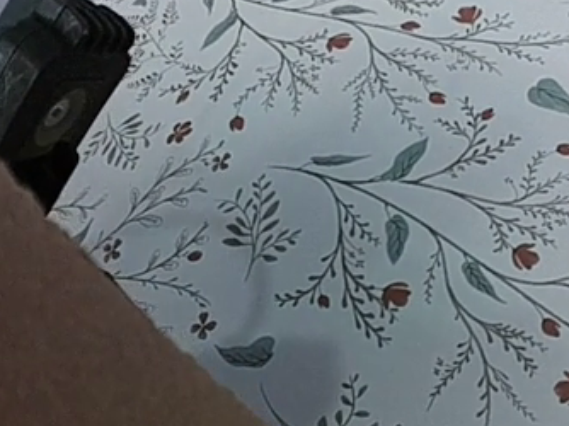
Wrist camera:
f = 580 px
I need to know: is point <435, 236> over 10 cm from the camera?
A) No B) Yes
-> B
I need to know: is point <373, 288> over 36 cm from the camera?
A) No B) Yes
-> A
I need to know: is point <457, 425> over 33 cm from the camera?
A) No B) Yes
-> A
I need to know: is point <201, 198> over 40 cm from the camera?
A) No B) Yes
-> A
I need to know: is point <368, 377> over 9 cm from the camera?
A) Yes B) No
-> A
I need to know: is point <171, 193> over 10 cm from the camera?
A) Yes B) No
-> A
